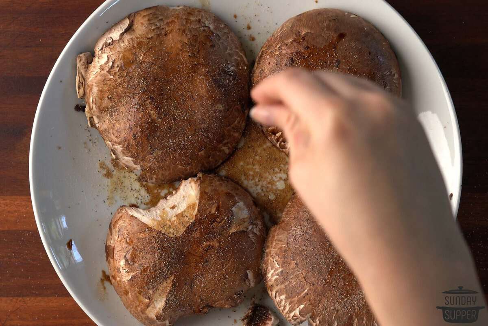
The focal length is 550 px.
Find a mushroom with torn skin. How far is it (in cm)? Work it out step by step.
Location: (166, 91)
Edge pixels: (146, 9), (186, 177)
Apparent span = sqrt((186 - 146)^2 + (177 - 9)^2) = 173 px
True span: about 11.0 cm
Distance = focal length * true span / apparent span = 550 * 11.0 / 173 = 35.0 cm
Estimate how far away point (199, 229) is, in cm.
34.8
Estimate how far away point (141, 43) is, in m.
0.345
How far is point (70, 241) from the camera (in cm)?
37.5
